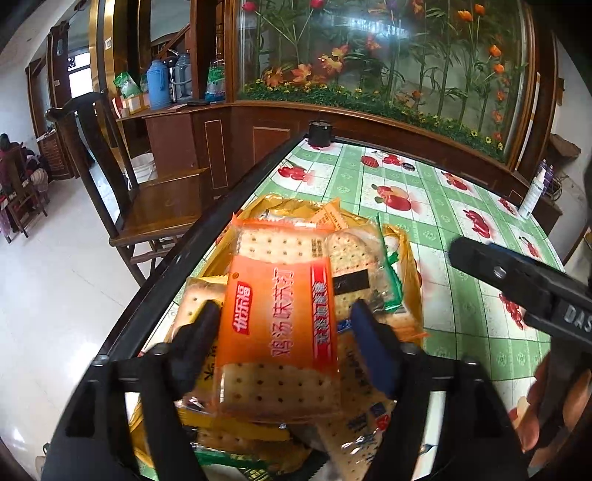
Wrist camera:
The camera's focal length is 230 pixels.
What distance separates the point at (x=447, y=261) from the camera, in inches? Estimated at 10.3 inches.
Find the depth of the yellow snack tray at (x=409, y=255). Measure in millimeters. Estimated at 220 millimeters.
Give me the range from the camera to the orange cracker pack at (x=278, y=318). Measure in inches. Somewhere near 4.1 inches.
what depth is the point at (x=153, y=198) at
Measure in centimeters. The point at (x=153, y=198) sits about 83.1 centimeters away.
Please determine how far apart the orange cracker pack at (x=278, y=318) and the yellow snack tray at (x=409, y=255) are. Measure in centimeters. It comes to 18.2 centimeters.
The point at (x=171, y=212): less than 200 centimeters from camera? yes
